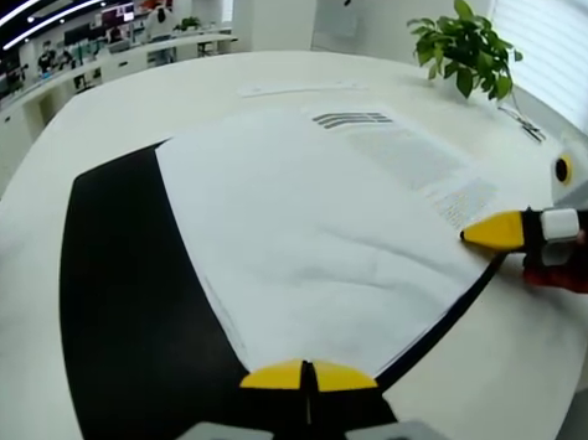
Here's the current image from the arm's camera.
Which one's further back, the point at <148, 294> or the point at <481, 129>? Answer in JSON.
=> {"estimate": "point at <481, 129>"}
Tell me the distance from the camera to the point at <268, 61>. (Unit: cm) Answer in JSON.
=> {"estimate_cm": 70.4}
Is the camera closer to the point at <216, 223> than to the point at <361, 268>? Answer in JSON.
=> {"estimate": false}
Please tell me whether the point at <380, 332> or the point at <346, 92> is farther from the camera. Answer in JSON.
=> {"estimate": "point at <346, 92>"}
